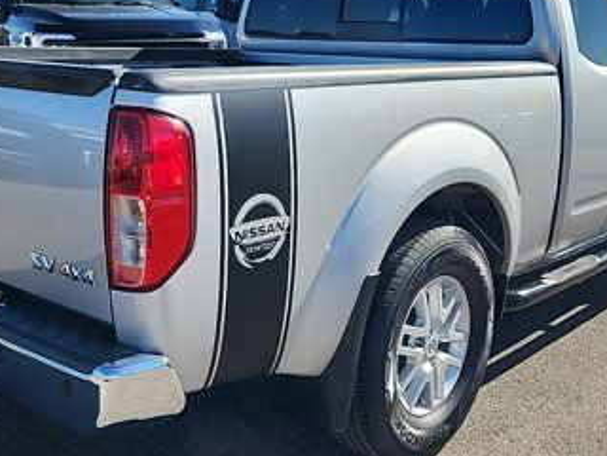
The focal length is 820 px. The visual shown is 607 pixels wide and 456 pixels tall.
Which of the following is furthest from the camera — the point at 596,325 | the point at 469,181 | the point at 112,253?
the point at 596,325

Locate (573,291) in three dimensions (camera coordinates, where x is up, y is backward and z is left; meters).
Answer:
(-0.39, -5.18, -1.69)

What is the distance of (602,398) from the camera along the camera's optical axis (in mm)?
3757

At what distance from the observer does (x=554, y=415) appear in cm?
359

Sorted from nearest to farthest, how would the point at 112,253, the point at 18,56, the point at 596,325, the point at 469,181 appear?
the point at 112,253, the point at 469,181, the point at 18,56, the point at 596,325

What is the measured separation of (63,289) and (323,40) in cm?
237

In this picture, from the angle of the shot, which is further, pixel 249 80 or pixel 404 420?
pixel 404 420

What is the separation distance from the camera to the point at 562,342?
4355 millimetres

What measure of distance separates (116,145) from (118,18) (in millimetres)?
7040

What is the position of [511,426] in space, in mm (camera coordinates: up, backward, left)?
(-829, -3491, -870)

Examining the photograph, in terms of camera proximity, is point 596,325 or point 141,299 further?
point 596,325

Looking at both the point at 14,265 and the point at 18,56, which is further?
the point at 18,56

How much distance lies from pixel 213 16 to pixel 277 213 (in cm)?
976

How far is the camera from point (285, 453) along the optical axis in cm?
327

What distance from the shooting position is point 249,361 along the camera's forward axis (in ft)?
8.18

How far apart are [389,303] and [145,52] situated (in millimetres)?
2549

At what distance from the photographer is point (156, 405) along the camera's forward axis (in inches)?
85.9

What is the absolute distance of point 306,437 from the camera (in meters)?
3.39

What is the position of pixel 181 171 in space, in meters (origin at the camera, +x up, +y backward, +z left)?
(0.15, -2.12, 0.32)

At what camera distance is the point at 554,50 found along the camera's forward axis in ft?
11.6

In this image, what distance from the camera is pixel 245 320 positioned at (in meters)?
2.39

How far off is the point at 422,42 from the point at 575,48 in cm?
70

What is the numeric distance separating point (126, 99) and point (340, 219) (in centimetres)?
81
